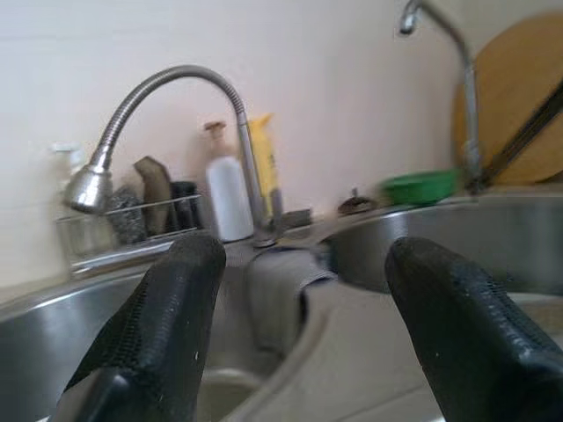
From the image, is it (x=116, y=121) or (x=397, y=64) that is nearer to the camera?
(x=116, y=121)

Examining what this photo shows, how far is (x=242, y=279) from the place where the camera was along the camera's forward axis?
0.473m

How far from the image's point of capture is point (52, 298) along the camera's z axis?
448 millimetres

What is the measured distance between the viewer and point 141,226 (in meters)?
0.531

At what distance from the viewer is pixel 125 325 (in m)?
0.060

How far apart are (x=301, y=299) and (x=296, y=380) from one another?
147mm

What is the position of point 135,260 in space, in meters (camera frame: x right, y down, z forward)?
(-0.219, 0.073, 0.521)

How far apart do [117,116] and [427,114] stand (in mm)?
661

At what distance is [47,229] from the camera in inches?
21.19

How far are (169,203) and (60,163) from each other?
17.3 cm

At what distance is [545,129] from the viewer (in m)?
0.591

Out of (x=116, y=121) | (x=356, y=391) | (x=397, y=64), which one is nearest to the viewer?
(x=356, y=391)

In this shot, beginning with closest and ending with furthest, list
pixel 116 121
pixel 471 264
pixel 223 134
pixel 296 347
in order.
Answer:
pixel 471 264
pixel 296 347
pixel 116 121
pixel 223 134

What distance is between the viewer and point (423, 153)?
2.602ft

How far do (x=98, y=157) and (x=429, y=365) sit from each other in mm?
353

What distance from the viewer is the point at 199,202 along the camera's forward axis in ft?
1.852

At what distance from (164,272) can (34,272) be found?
0.592 meters

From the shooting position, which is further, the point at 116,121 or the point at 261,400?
the point at 116,121

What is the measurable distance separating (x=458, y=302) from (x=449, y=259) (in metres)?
0.012

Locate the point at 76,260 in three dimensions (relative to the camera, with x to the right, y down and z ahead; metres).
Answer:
(-0.295, 0.071, 0.505)

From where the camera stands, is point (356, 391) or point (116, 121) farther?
point (116, 121)

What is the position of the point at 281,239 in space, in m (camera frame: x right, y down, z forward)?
(-0.005, 0.044, 0.542)

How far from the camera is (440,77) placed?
79.9 cm
